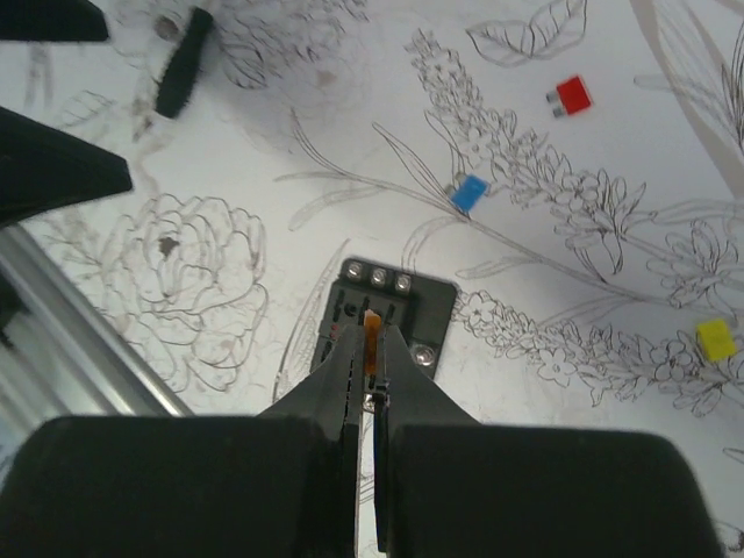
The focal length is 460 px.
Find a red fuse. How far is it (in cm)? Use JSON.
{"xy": [572, 98], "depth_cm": 24.9}
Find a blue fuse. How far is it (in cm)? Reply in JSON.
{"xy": [471, 188], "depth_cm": 26.1}
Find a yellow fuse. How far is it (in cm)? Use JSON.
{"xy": [716, 340], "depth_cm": 22.9}
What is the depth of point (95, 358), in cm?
32.6
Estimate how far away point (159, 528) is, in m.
0.03
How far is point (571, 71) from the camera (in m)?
0.25
